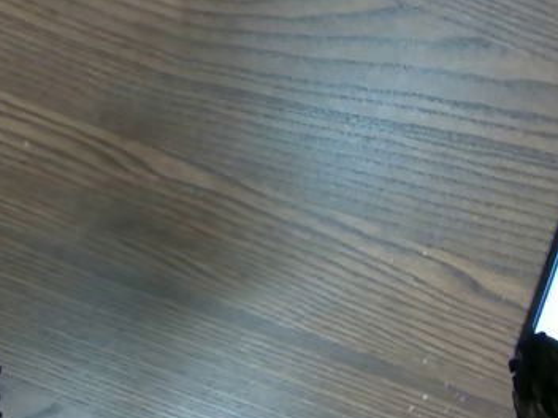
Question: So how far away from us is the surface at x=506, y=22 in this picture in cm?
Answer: 28.7cm

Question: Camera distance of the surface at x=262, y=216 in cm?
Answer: 29.3cm

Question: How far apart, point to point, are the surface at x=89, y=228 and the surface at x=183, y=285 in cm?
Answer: 6.2cm

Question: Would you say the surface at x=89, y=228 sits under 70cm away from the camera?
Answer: yes

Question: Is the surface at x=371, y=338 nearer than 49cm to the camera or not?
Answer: yes

